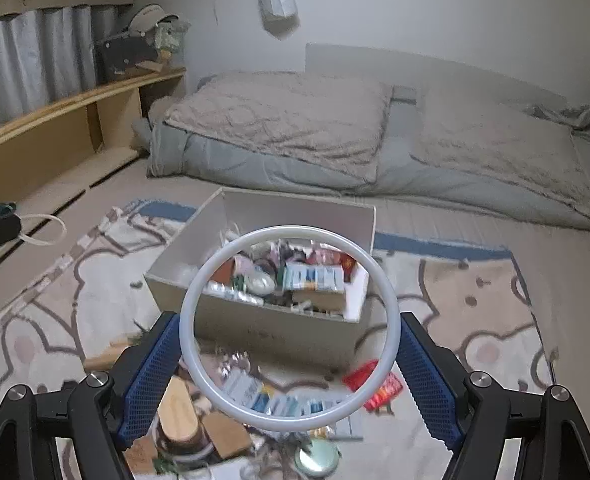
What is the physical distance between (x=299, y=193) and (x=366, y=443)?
691 mm

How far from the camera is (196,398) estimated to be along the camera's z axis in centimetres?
34.4

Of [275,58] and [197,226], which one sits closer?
[197,226]

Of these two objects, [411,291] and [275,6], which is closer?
[411,291]

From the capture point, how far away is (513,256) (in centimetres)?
61.5

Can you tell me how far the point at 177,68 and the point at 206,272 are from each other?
135.6 centimetres

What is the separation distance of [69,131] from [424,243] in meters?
1.275

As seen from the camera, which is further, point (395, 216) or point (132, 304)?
point (395, 216)

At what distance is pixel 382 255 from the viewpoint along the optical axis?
1.932 feet

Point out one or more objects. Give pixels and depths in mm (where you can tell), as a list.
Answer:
- mint round case (318, 459): 288 mm
- white plastic ring (288, 328)

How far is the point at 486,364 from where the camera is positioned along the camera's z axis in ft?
1.255

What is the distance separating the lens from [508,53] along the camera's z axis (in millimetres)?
849

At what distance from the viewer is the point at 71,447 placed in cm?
25.6

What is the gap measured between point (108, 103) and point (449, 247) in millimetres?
1290

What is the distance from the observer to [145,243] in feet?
2.090

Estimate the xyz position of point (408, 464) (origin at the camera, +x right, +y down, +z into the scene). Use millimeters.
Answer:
(135, 266, 279)

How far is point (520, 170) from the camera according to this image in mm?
736

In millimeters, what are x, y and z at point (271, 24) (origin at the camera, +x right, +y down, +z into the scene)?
(-93, -871, 1035)
